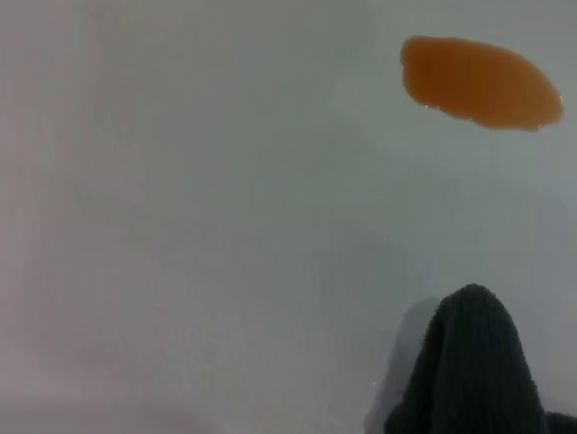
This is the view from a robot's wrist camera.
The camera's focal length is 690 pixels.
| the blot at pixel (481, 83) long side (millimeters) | 68 |
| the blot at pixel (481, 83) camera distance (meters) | 0.273 |
